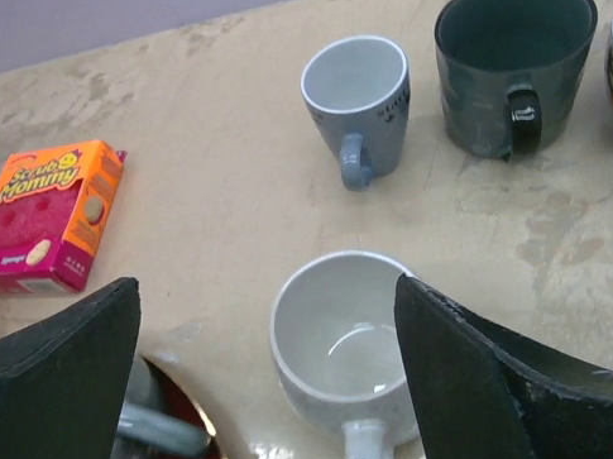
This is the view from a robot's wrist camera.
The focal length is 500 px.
Prompt: Copying the photo's arrangement of the grey-blue mug at pixel (354, 82) and the dark mug at pixel (515, 37) onto a shelf, which side would the grey-blue mug at pixel (354, 82) occupy, right or left?
Response: left

Prompt: Suppose a gust pushed the dark mug at pixel (515, 37) rightward in the camera's view. Would that bring it nearer to the white mug at pixel (334, 338) side to side?
Response: no

Prompt: In image coordinates where y increases downward, which object has the bigger y value: the grey-blue mug at pixel (354, 82) or the white mug at pixel (334, 338)?
Response: the white mug

